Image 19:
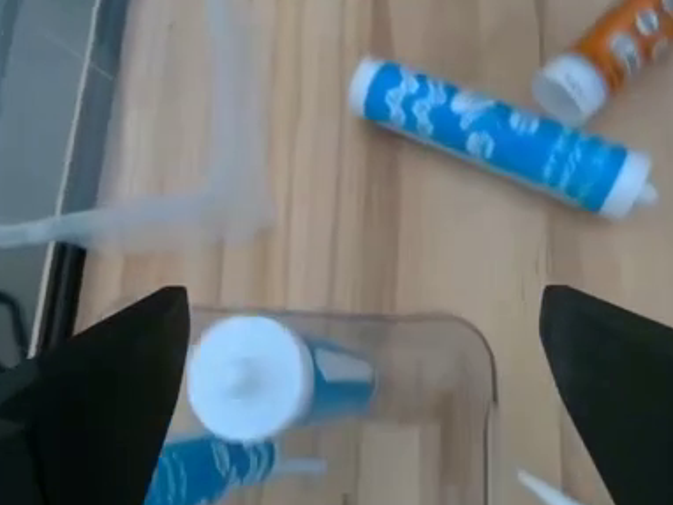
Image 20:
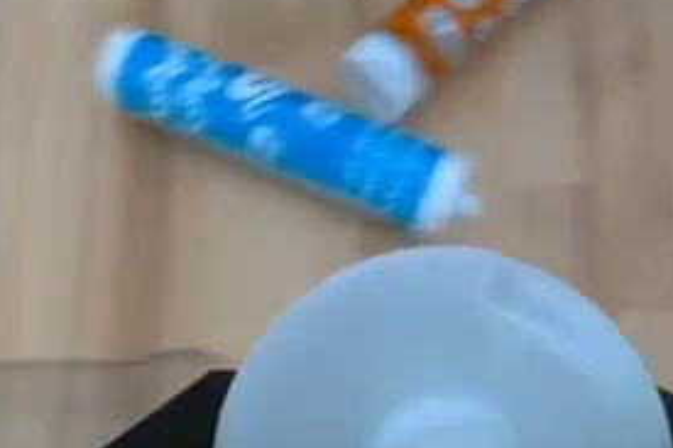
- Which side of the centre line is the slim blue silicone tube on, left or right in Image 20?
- Left
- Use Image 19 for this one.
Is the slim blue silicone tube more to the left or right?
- Right
